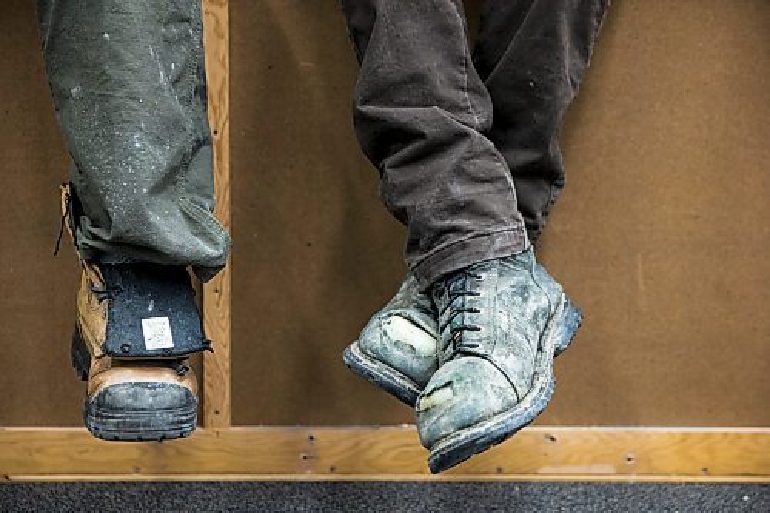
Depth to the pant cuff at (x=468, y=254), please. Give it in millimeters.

Roughly 1589 mm.

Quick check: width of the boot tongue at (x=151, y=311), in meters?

0.120 m or so.

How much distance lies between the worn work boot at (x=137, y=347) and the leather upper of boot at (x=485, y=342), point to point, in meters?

Estimated: 0.368 m.

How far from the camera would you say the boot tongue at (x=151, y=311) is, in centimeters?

About 159.7 cm from the camera.

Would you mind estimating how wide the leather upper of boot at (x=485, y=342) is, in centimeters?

10.9 cm wide.

